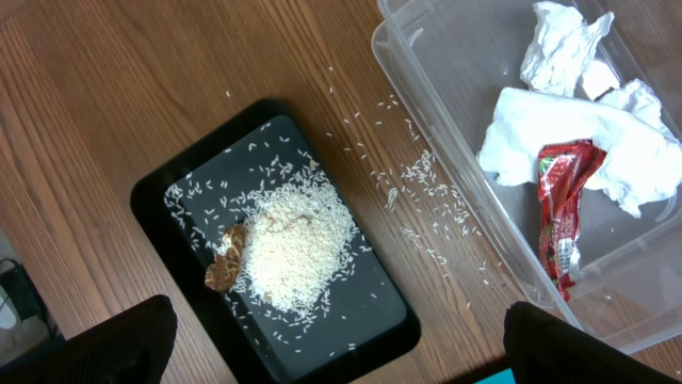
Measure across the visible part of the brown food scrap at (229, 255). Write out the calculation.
Actual size ~ 7.0 cm
Edges: (214, 290), (243, 225)
Apparent size = sqrt((243 - 214)**2 + (290 - 225)**2) = 71 px
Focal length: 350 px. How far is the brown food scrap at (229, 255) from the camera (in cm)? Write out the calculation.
Distance from the camera = focal length * actual size / apparent size = 350 * 7.0 / 71 = 34.5 cm
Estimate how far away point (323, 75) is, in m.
0.347
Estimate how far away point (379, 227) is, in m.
0.353
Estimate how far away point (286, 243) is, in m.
0.360
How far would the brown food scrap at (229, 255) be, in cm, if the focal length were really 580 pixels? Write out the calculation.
Distance from the camera = focal length * actual size / apparent size = 580 * 7.0 / 71 = 57.2 cm
